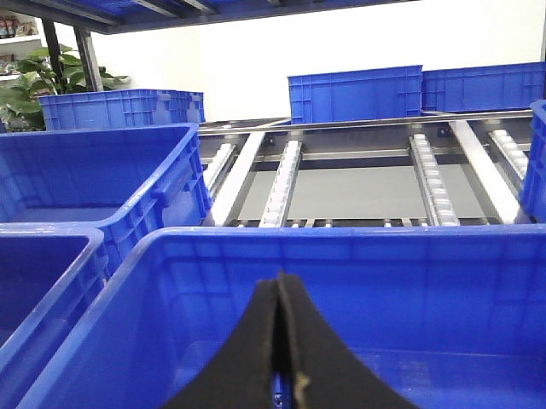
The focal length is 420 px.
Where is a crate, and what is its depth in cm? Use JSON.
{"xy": [387, 93], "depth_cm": 120.4}
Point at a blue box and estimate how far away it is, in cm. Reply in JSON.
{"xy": [54, 270], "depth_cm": 47.5}
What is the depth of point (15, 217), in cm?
80.2
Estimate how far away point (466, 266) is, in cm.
38.3
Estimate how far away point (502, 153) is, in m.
0.808
